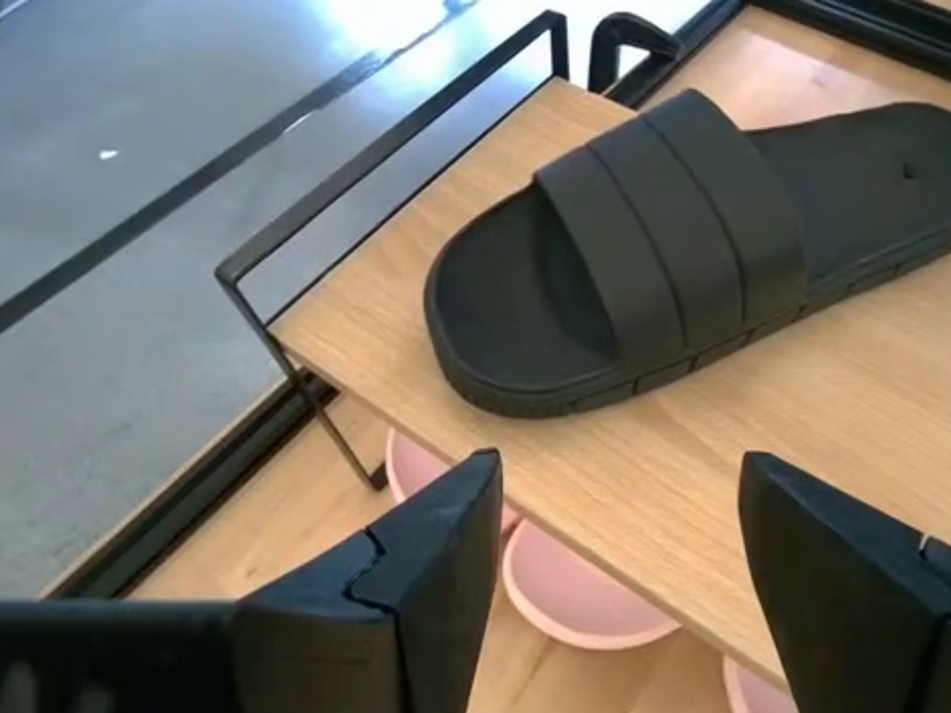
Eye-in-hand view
Project the fingertip-to-black slide seen at [707, 241] vector onto the approach axis: how long is it in cm?
Answer: approx. 12.0 cm
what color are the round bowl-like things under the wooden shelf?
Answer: They're pink.
What two moves in the plane normal to the approach direction would put the TCP in line with the black slide seen at [707, 241] in cm?
Answer: 3.7 cm right, 2.2 cm up
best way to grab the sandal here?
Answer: Pinch it by the wide strap.
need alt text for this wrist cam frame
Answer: A gripper reaches toward a slide sandal on a raised wooden shelf, with round dishes partly hidden underneath.
